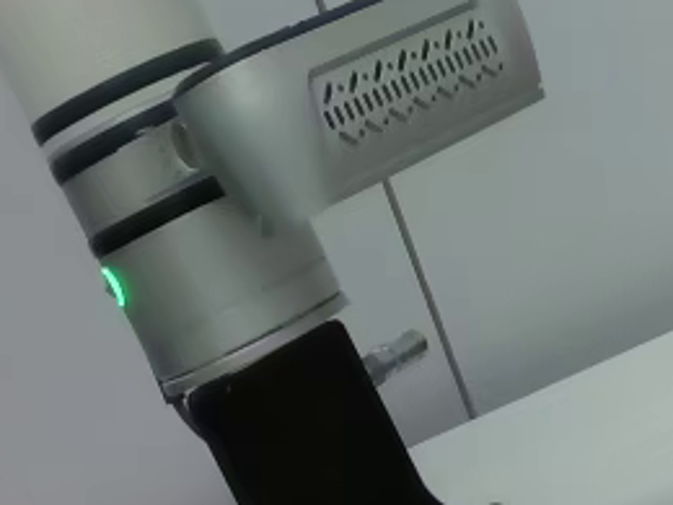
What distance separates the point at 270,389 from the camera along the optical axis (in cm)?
43.2

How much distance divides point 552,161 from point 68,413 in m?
0.28

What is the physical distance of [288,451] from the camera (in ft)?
1.42

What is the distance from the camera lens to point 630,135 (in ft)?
2.74

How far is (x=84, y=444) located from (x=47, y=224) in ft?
0.38

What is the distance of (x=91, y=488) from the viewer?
82.6 centimetres

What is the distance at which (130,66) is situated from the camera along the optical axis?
1.446ft

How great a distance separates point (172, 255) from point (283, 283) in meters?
0.03

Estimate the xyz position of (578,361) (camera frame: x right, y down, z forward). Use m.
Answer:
(0.134, 0.060, 0.863)

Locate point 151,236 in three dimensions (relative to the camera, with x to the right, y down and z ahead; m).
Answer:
(-0.051, -0.004, 0.434)

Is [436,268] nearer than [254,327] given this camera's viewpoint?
No

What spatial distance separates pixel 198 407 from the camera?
0.44 metres

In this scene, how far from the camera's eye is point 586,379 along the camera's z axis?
0.79 metres

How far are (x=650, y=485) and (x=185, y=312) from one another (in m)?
0.29

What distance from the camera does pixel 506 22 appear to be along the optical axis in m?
0.43

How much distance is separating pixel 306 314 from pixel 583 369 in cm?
45.2

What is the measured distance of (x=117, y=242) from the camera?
440 millimetres

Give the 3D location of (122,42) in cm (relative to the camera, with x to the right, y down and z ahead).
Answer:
(-6.0, -5.9, 44.2)

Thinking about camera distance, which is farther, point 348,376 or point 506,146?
point 506,146

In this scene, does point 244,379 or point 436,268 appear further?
point 436,268

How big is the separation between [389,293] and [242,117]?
443 millimetres
